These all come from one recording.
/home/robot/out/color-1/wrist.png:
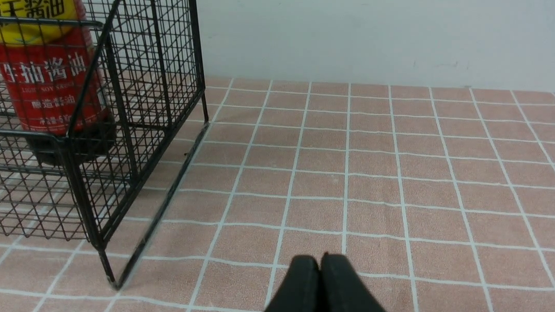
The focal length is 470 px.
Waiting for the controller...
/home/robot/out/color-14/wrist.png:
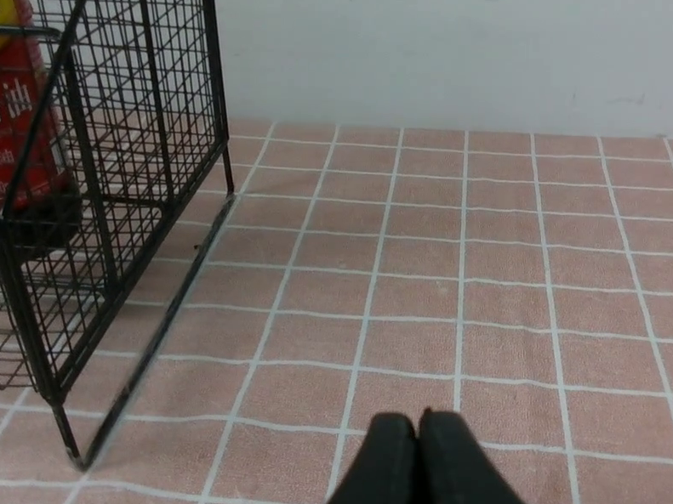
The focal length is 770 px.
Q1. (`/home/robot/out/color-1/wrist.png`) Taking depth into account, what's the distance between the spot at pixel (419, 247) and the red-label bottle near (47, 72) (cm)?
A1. approximately 27.7 cm

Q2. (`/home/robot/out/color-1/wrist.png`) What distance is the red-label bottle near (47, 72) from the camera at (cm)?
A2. approximately 30.6 cm

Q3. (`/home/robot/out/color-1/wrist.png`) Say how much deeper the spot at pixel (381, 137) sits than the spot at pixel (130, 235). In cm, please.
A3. approximately 12.1 cm

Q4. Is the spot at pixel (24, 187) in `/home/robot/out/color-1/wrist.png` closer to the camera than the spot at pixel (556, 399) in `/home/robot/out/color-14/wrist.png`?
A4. no

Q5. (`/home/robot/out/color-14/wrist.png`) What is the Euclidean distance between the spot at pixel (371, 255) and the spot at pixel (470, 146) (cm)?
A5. approximately 15.9 cm

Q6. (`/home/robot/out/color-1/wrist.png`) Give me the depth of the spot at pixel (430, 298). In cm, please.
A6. approximately 29.4 cm

